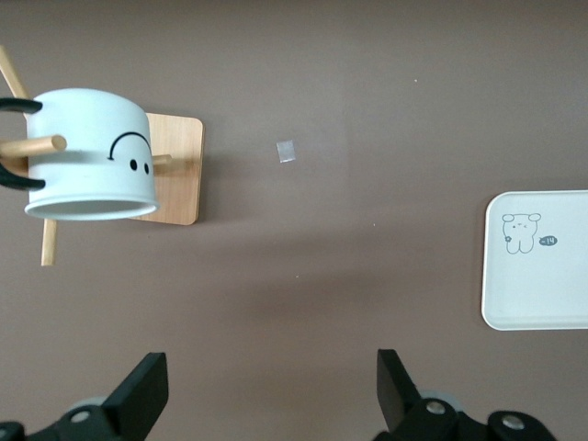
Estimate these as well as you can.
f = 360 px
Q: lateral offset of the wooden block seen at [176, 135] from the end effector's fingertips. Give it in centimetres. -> left 16.8
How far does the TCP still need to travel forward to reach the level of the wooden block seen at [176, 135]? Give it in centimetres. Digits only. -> 37.7
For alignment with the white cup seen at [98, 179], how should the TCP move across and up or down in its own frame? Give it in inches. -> left 5.2 / up 3.4
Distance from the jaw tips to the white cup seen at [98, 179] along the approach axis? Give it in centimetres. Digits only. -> 9.9
